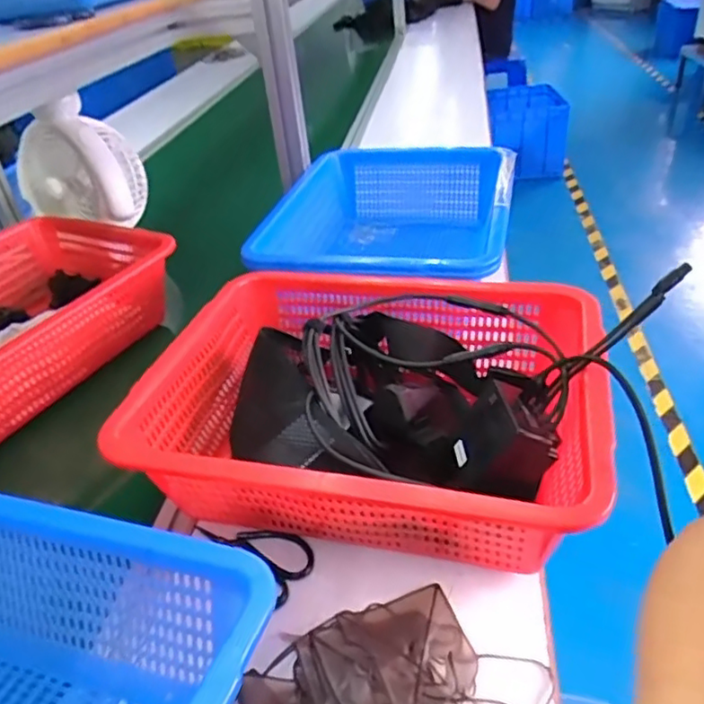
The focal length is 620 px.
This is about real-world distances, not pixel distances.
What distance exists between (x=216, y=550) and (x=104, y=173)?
29.72 inches

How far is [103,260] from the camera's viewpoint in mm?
908

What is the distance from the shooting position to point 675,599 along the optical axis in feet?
0.920

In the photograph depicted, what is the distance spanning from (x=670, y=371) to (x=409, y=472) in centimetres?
143.5

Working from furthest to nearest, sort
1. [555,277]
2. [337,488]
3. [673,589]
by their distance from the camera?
1. [555,277]
2. [337,488]
3. [673,589]

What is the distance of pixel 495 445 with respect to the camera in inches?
20.76

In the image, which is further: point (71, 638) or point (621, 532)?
point (621, 532)

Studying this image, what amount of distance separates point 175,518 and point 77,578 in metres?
0.123

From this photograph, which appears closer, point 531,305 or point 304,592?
point 304,592

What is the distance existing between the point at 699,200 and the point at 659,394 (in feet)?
3.586

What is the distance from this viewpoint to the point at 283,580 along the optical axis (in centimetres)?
50.3

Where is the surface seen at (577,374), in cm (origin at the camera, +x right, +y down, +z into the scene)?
(19.1, 1.9, 52.1)

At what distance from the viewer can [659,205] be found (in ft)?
7.973

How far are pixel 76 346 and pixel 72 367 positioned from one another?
0.028 meters

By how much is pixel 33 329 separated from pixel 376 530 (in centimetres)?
46.8

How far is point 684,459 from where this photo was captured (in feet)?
4.844

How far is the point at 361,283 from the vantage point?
658 mm

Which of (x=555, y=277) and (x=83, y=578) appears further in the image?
(x=555, y=277)

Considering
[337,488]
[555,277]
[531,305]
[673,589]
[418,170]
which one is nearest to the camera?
[673,589]

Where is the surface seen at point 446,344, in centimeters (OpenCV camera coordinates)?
(9.4, -0.8, 61.3)

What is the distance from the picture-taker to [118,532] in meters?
0.422

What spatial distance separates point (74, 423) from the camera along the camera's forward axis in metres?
0.787

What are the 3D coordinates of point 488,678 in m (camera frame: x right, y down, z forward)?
(0.094, 0.225, 0.425)
